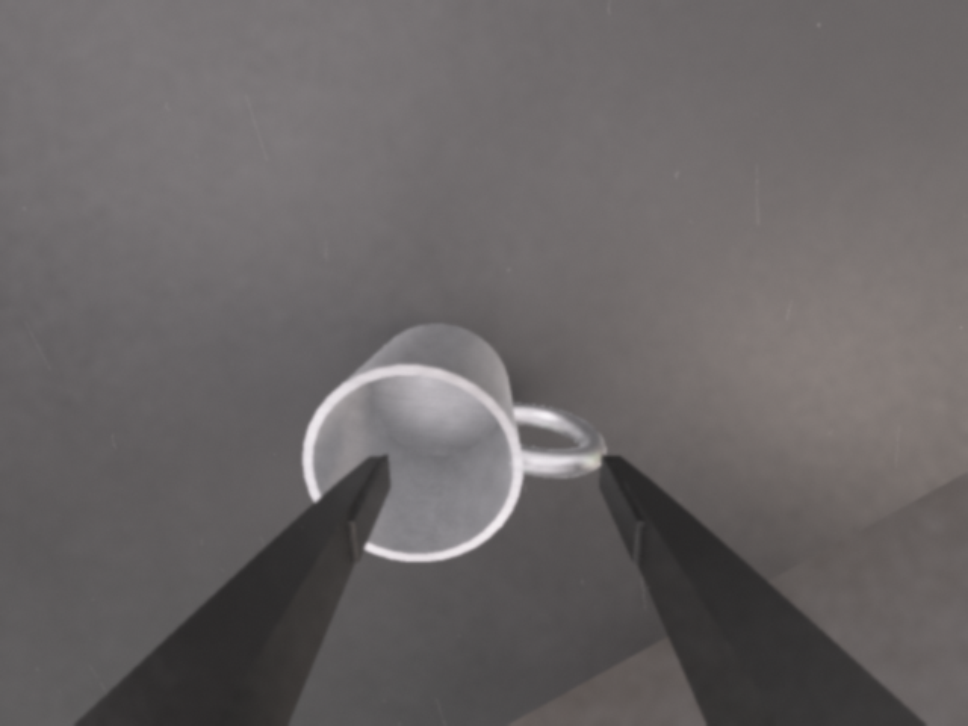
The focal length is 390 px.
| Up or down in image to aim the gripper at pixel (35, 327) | up |
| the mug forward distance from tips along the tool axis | 63 mm |
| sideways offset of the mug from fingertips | 28 mm to the left |
